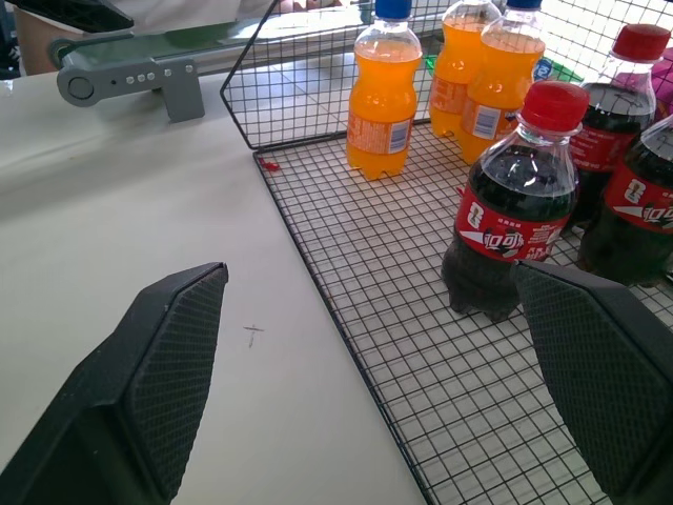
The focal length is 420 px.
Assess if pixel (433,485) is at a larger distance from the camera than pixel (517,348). no
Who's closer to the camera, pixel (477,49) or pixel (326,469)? pixel (326,469)
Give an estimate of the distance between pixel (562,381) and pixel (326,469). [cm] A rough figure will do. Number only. 18
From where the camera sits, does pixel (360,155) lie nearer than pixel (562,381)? no
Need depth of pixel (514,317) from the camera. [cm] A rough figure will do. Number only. 30
